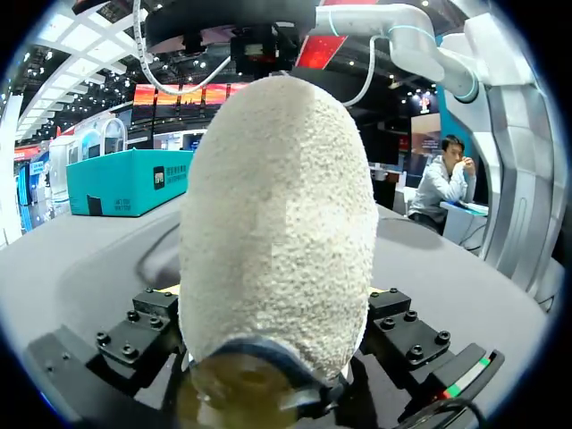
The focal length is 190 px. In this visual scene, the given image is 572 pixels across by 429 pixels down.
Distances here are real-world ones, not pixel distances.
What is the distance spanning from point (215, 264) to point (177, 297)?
41 mm

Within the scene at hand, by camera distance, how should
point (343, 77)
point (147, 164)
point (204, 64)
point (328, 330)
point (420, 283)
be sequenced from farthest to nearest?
point (204, 64)
point (343, 77)
point (147, 164)
point (420, 283)
point (328, 330)

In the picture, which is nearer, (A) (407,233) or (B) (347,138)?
(B) (347,138)

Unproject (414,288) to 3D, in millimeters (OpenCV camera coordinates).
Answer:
(136, 75, 145)

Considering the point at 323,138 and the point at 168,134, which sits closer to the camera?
the point at 323,138

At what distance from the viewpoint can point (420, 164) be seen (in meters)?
3.687

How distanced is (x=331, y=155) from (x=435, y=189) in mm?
1464

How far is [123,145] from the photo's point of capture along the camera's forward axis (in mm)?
3956

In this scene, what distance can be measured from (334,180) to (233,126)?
0.039 m

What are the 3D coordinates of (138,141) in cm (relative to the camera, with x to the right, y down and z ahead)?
(-417.3, -214.6, 416.1)

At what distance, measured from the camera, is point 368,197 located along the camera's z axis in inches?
2.42

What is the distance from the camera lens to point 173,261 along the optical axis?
18.5 centimetres

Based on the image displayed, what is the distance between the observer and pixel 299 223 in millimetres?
53

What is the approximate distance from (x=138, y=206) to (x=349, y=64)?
5826 mm

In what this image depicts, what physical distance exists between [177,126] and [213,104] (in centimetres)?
122.1

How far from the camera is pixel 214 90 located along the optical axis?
4.458 m

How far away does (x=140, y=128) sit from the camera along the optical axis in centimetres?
405.9

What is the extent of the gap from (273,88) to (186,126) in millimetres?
5765

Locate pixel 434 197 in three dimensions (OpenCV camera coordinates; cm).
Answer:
(110.2, -12.0, 100.8)

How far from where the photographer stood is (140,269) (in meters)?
0.157

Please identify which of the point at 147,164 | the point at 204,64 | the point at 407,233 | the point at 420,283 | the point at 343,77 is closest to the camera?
the point at 420,283

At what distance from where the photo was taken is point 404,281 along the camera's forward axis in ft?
0.516

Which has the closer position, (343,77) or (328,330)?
(328,330)
